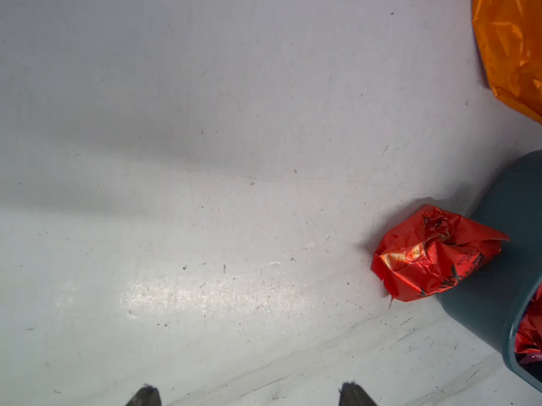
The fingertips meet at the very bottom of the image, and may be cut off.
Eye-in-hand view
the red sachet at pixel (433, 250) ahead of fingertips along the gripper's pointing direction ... 10cm.
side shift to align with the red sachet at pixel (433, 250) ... 13cm right.
